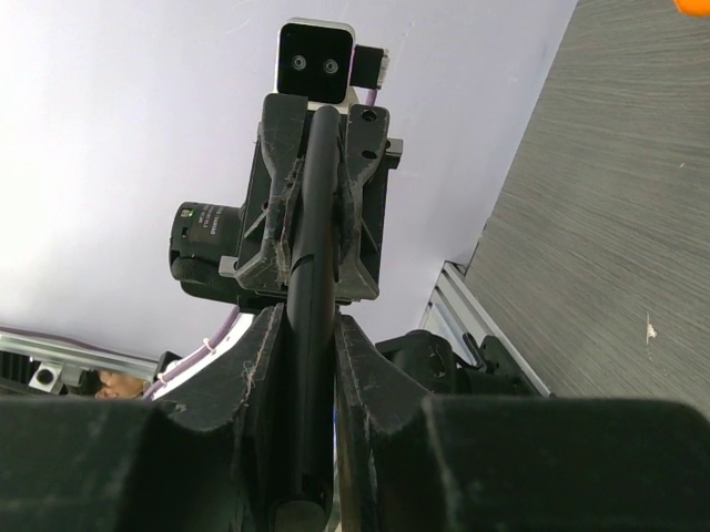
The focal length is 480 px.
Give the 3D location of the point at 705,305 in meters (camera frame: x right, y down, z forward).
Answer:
(0.229, 0.026, 0.332)

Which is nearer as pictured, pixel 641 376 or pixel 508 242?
pixel 641 376

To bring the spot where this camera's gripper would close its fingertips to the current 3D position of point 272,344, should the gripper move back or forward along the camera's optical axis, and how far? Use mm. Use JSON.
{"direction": "back", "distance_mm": 38}

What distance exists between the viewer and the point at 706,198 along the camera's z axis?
35.1 centimetres

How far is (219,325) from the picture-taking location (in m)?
0.76

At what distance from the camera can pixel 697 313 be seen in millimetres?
335

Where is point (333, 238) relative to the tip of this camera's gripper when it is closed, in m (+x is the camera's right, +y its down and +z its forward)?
(0.008, -0.026, 0.002)

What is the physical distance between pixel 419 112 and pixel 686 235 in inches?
15.54

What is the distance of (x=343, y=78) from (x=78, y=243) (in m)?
0.58

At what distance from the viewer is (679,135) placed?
15.22 inches

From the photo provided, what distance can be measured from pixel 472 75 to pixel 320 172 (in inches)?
22.50

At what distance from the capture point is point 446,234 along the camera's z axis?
0.75 meters

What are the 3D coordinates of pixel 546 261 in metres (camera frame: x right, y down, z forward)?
(0.197, -0.005, 0.514)

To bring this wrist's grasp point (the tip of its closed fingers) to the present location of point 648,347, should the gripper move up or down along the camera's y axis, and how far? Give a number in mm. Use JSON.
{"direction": "down", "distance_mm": 43}

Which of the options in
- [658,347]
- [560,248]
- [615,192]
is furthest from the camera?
[560,248]

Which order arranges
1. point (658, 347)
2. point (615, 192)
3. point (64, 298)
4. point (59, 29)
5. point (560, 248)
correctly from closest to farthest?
point (658, 347) < point (615, 192) < point (560, 248) < point (59, 29) < point (64, 298)

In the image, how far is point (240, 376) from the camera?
0.295ft

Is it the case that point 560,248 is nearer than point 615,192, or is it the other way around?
point 615,192

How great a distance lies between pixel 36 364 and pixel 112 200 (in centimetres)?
31.9

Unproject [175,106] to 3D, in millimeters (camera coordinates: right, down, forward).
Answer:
(-243, -215, 629)

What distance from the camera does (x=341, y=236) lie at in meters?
0.16

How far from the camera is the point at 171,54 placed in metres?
0.60

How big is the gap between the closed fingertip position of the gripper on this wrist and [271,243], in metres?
0.03

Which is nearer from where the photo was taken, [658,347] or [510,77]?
[658,347]

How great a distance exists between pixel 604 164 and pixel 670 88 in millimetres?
79

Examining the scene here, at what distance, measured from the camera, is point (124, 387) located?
76.2 centimetres

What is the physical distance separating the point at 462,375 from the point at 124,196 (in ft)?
1.70
